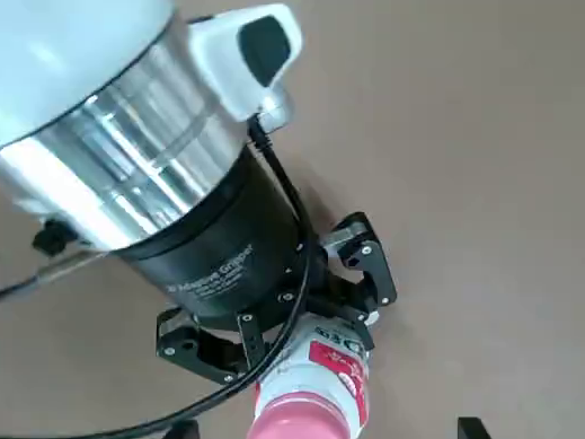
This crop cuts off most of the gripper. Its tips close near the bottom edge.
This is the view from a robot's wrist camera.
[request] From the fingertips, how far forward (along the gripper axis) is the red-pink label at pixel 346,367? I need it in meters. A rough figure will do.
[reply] 0.07 meters.
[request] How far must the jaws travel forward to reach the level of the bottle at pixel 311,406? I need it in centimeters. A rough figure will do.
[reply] 2 centimeters.
